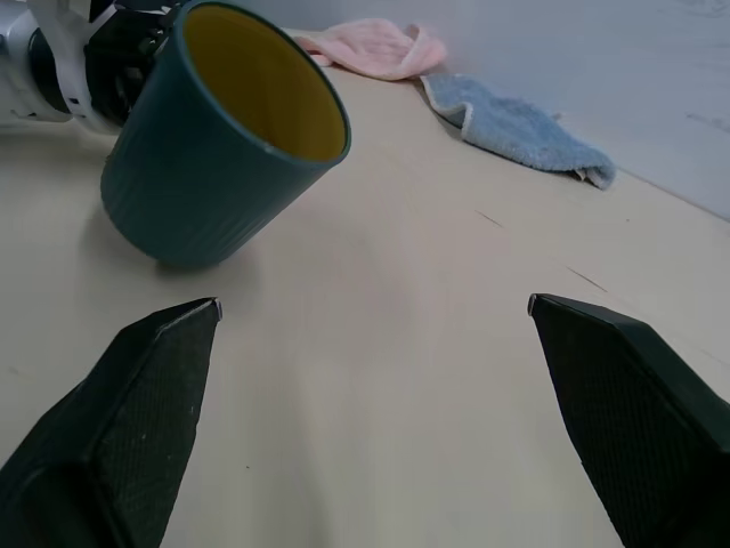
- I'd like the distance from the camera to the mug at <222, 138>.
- 5.9 in
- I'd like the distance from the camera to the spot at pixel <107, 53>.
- 8.3 in
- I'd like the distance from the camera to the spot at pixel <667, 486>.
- 2.4 in
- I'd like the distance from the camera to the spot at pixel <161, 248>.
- 7.9 in
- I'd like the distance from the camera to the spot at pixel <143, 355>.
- 2.7 in
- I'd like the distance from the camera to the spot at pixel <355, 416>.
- 7.5 in
